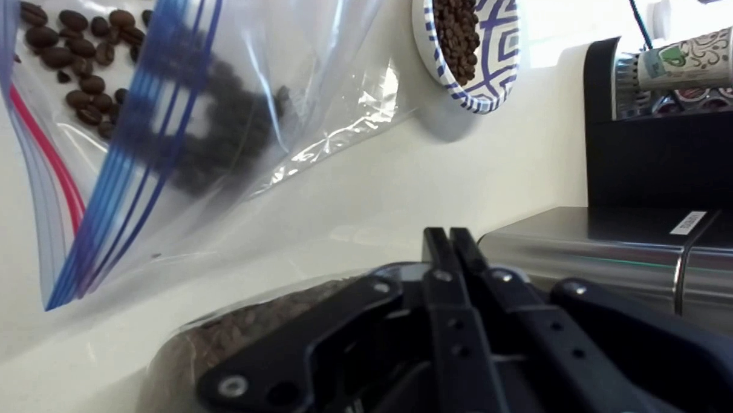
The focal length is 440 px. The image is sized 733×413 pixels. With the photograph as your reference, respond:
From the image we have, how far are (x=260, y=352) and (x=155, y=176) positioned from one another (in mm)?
81

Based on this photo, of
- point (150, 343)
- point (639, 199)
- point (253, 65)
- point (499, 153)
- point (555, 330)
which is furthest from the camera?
point (639, 199)

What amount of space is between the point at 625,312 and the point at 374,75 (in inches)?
9.96

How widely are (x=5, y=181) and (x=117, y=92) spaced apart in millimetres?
58

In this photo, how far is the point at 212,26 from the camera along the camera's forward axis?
0.475 feet

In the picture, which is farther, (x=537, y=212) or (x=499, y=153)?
(x=537, y=212)

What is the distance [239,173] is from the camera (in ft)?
0.551

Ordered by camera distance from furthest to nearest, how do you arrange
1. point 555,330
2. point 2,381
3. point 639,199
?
point 639,199 → point 2,381 → point 555,330

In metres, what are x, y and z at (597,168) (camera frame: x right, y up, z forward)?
(0.335, 0.056, 0.645)

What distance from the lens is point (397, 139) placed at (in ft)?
1.144

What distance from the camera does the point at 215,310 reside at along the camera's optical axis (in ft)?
0.799

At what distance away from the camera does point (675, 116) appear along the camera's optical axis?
570mm

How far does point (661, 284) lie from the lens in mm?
327

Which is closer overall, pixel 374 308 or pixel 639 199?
pixel 374 308

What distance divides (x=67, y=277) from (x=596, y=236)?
0.396 metres

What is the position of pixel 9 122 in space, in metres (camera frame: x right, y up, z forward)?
(-0.143, 0.034, 0.177)

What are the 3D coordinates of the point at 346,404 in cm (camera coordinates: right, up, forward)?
(-0.5, -4.9, 10.9)

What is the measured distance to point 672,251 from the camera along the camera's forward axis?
33.9cm

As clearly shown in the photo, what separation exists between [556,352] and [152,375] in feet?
0.631

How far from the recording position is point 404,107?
0.349 metres

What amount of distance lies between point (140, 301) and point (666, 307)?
1.140 ft

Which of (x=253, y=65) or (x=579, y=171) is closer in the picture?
(x=253, y=65)

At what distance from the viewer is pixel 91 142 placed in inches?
7.69
